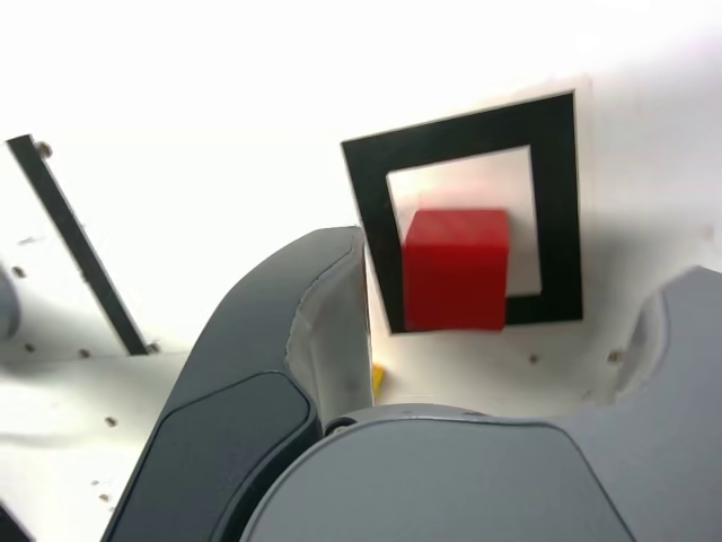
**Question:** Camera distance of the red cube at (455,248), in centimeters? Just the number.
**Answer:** 17

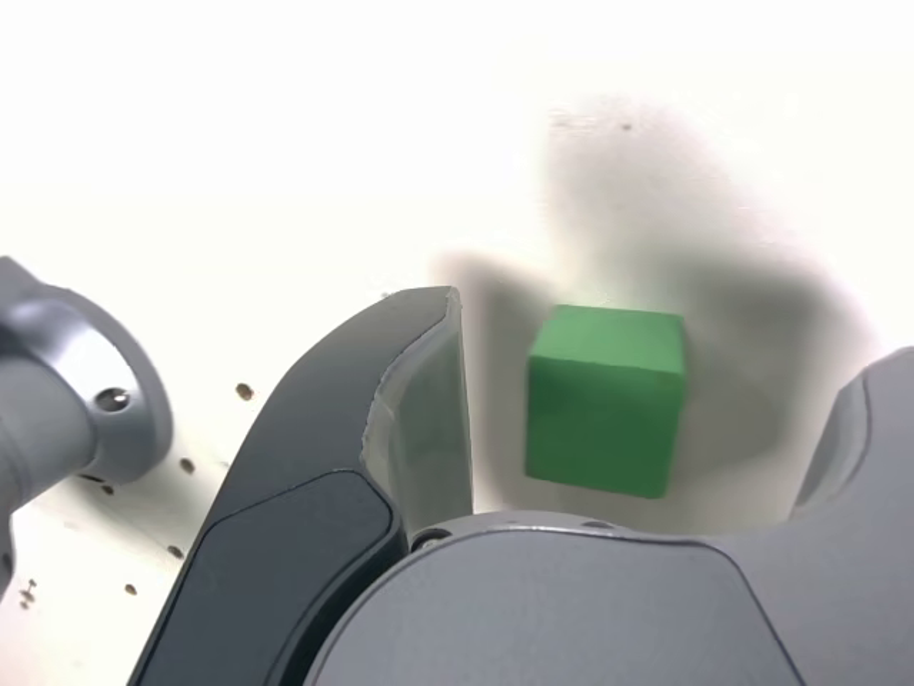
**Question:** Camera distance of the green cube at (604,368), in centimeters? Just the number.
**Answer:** 14

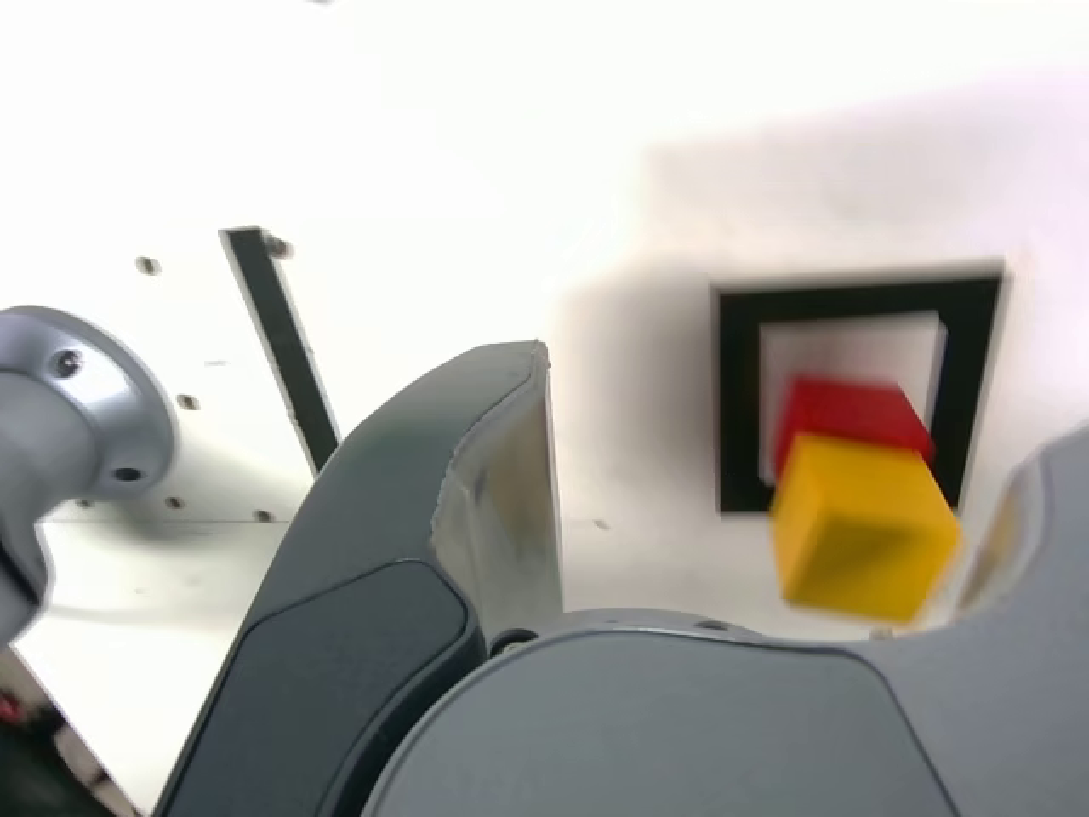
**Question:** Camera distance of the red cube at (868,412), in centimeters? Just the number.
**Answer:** 23

